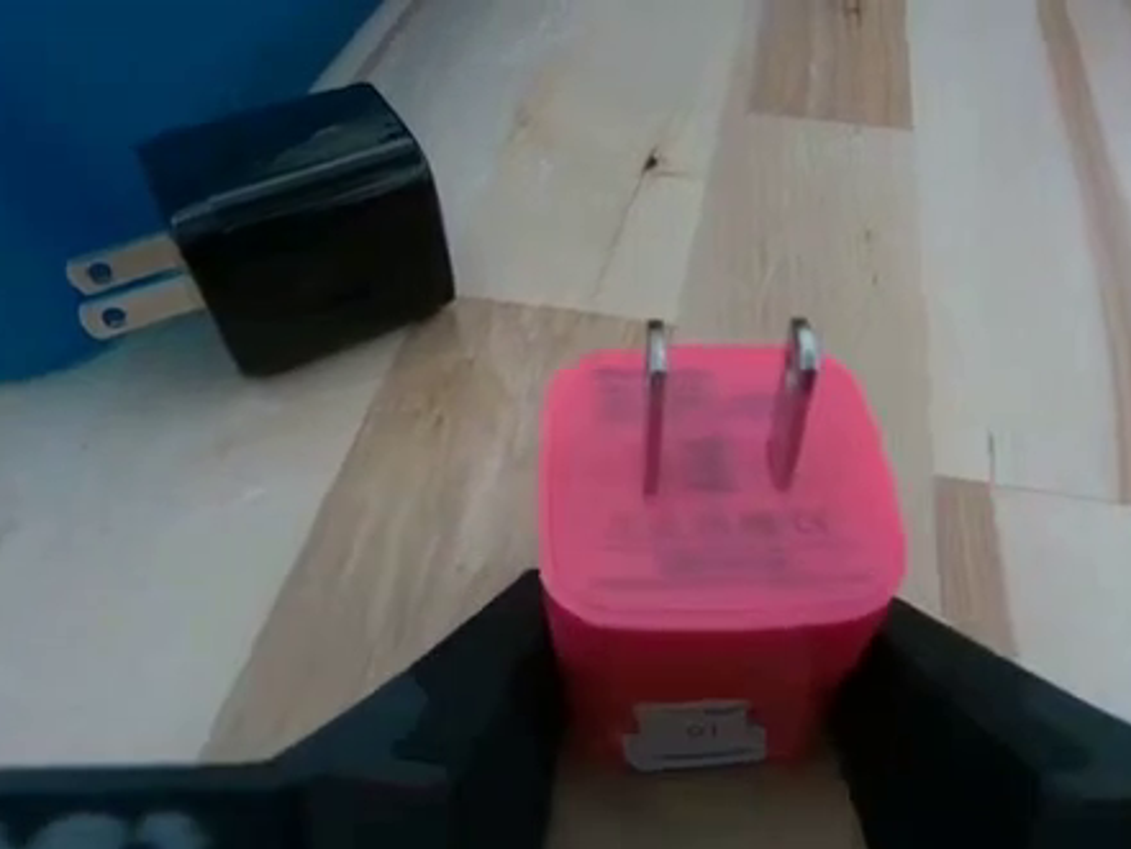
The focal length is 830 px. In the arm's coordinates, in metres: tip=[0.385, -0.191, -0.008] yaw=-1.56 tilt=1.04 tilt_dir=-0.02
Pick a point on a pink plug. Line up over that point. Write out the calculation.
Pink plug: pixel (716, 570)
Where the gripper would land: (704, 613)
Error right in the image ≈ -0.004 m
Error up in the image ≈ -0.015 m (as if seen from straight overhead; perspective puts the point's pixel above the landing spot)
Image right, in the arm's axes = (cos(yaw), sin(yaw)) = (cos(-1.56), sin(-1.56)) = (0.011, -1.000)
Image up, in the arm's axes = (-sin(yaw), cos(yaw)) = (1.000, 0.011)
Move = error right × image right + error up × image up = -0.004 × (0.011, -1.000) + (-0.015) × (1.000, 0.011) = (-0.015, 0.004) m
Goal = tip + move = (0.385, -0.191) + (-0.015, 0.004) = (0.370, -0.187) m
Length of the move = √((-0.015)² + 0.004²) = 0.016 m
Lined up before the move (within 0.02 m)? 0.016 < 0.02, so yes
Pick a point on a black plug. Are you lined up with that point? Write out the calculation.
Black plug: pixel (288, 224)
Where the gripper would land: (704, 613)
Error right in the image ≈ -0.061 m
Error up in the image ≈ 0.050 m
Image right, in the arm's axes = (cos(yaw), sin(yaw)) = (cos(-1.56), sin(-1.56)) = (0.011, -1.000)
Image up, in the arm's axes = (-sin(yaw), cos(yaw)) = (1.000, 0.011)
Move = error right × image right + error up × image up = -0.061 × (0.011, -1.000) + 0.050 × (1.000, 0.011) = (0.049, 0.062) m
Goal = tip + move = (0.385, -0.191) + (0.049, 0.062) = (0.434, -0.129) m
Length of the move = √(0.049² + 0.062²) = 0.079 m
Lined up (within 0.02 m)? 0.079 ≥ 0.02, so no
